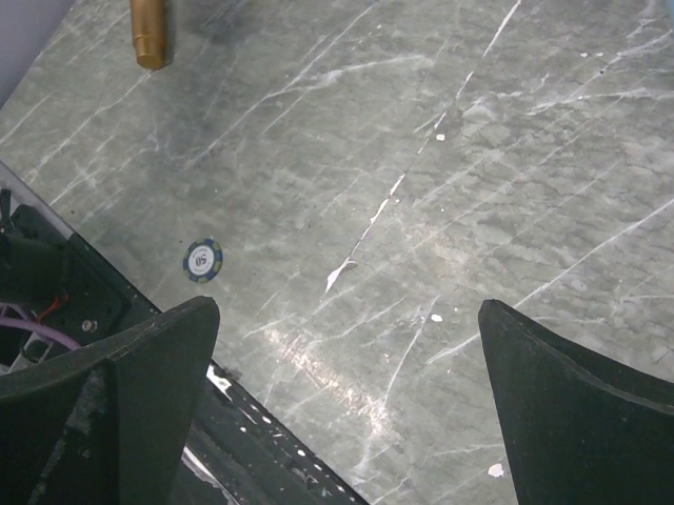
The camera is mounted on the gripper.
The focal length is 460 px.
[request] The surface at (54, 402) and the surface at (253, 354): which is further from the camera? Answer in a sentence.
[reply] I think the surface at (253, 354).
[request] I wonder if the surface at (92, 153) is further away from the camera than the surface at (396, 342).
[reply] yes
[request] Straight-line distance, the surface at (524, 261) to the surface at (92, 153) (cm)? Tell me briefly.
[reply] Straight line: 45.3 centimetres.
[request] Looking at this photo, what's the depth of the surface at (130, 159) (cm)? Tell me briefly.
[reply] Looks like 48.1 centimetres.
